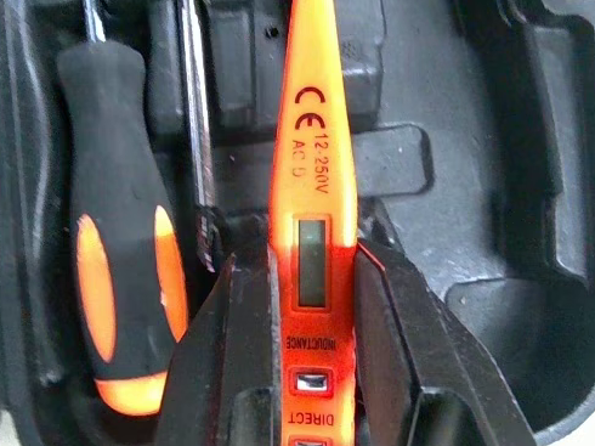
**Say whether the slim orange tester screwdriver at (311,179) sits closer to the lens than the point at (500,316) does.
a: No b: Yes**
b

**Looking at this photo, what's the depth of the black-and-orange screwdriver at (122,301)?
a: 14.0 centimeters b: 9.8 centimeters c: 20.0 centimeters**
b

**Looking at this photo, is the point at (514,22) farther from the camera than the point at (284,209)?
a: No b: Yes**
b

